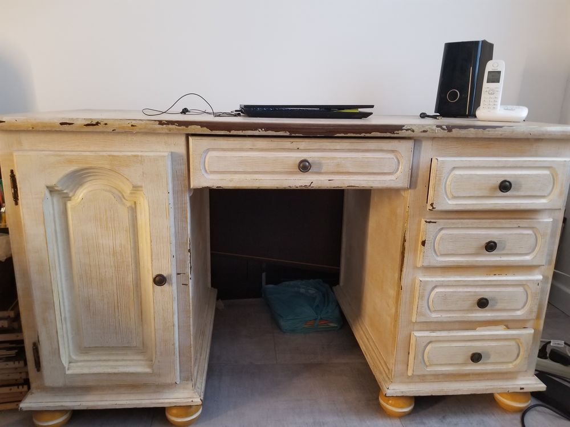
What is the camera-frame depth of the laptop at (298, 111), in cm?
114.1
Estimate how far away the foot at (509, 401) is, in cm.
115.2
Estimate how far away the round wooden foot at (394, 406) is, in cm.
112.2
